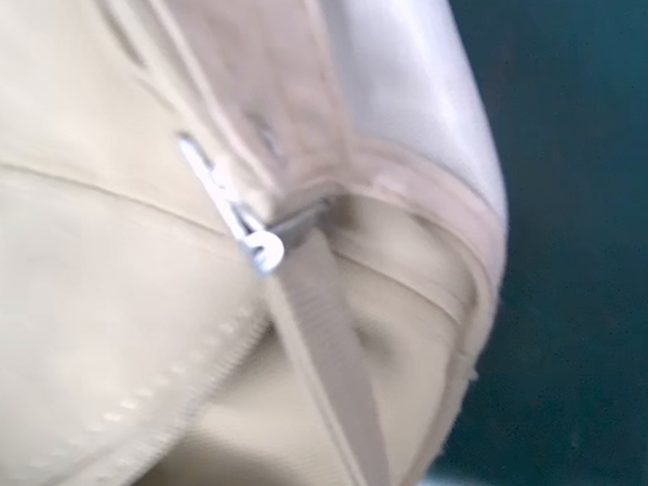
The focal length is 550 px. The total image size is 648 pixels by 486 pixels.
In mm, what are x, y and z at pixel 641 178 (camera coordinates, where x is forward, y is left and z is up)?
(126, -72, 13)

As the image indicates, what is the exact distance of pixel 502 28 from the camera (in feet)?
0.46

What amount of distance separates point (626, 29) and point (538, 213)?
0.138 ft

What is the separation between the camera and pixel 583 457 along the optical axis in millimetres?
126

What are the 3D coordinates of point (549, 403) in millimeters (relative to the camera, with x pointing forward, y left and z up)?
(130, -55, -37)

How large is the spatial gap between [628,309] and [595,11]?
6.5 centimetres

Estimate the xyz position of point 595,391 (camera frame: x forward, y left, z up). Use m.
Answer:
(0.126, -0.064, -0.033)

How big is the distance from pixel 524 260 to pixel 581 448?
0.04 meters

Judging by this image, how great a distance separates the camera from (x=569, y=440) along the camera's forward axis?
5.01 inches

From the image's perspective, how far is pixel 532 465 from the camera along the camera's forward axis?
130mm

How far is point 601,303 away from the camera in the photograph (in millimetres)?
127

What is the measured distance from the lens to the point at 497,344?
135 millimetres

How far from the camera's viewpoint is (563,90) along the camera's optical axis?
0.13 meters

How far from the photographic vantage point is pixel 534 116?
5.33 inches

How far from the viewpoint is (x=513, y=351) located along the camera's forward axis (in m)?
0.13
